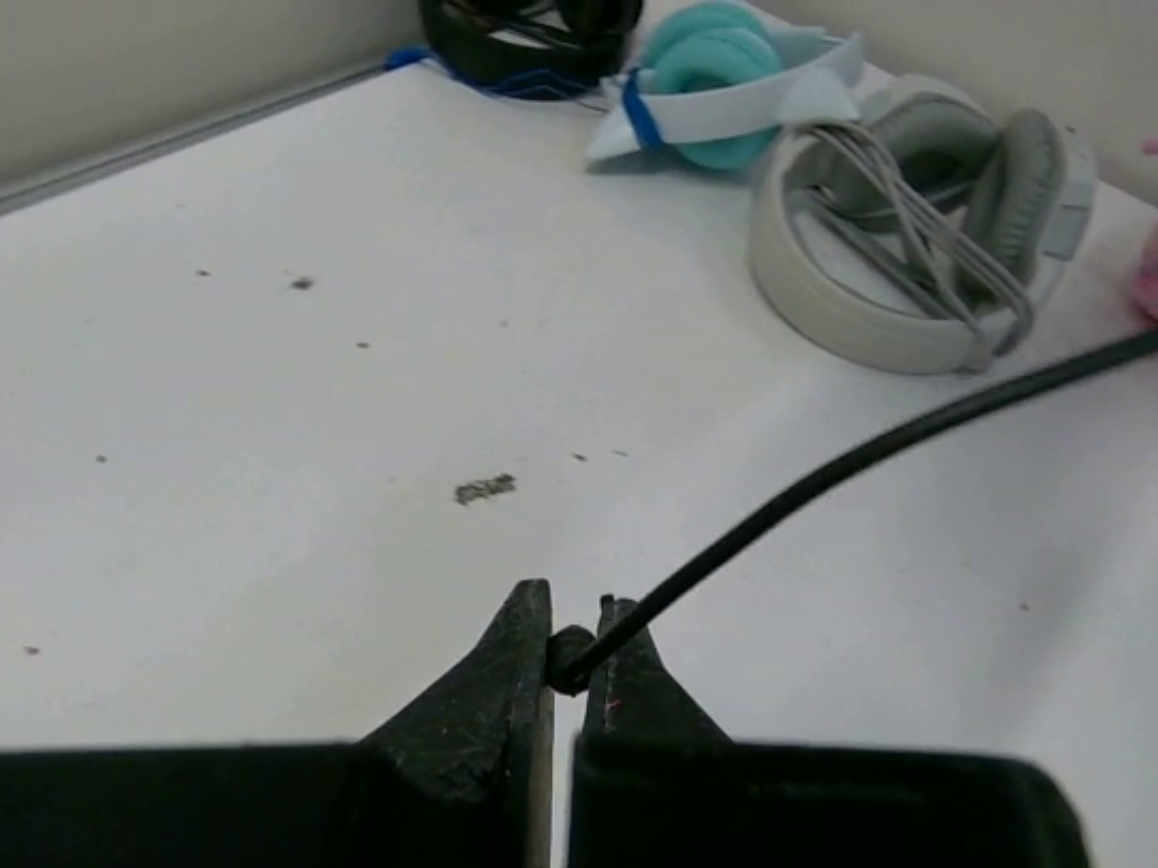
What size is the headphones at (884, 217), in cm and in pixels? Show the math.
Real size ≈ 17.1 cm
Edge pixels: (764, 180), (1060, 271)
Size in the image = √((1060 - 764)² + (271 - 180)²) = 310 px
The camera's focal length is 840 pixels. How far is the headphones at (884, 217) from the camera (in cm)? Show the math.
Depth = focal length · real size / size in the image = 840 · 17.1 / 310 = 46.3 cm
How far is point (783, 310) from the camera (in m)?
0.481
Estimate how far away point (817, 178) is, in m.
0.527
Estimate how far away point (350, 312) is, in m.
0.441
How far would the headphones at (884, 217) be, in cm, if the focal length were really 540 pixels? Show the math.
Depth = focal length · real size / size in the image = 540 · 17.1 / 310 = 29.8 cm
